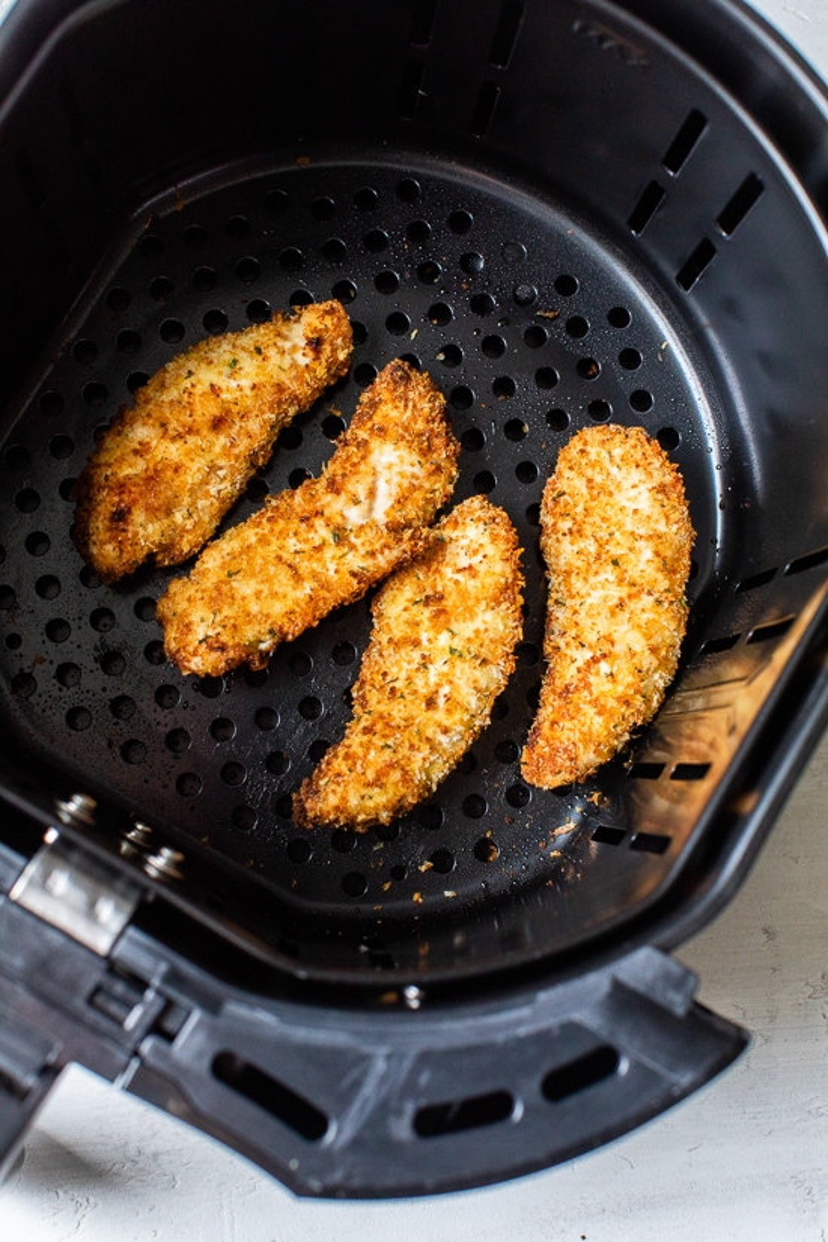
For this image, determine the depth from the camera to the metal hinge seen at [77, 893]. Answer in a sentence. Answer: The metal hinge seen at [77, 893] is at a depth of 339 millimetres.
